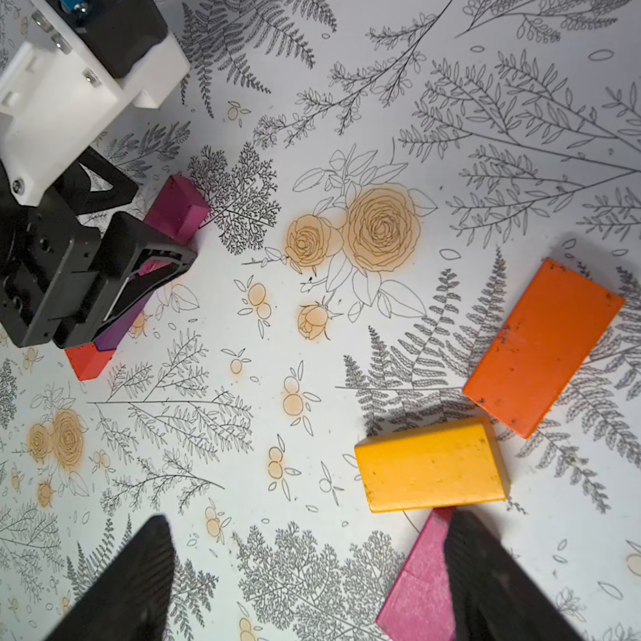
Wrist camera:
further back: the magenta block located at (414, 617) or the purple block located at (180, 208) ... purple block
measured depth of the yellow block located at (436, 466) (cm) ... 19
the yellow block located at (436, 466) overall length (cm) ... 6
